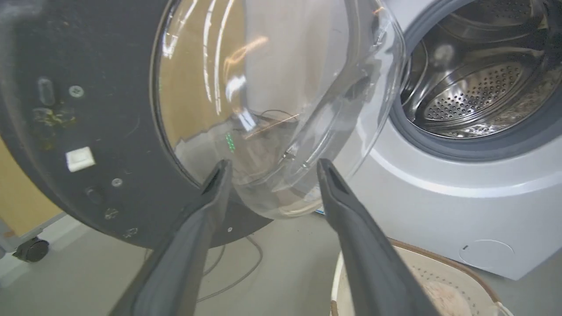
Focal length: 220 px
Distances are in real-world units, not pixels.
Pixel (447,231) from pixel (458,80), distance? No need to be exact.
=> 19 inches
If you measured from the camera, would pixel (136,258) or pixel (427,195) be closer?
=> pixel (427,195)
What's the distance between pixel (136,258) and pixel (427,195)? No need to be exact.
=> 31 inches
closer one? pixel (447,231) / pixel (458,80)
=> pixel (447,231)
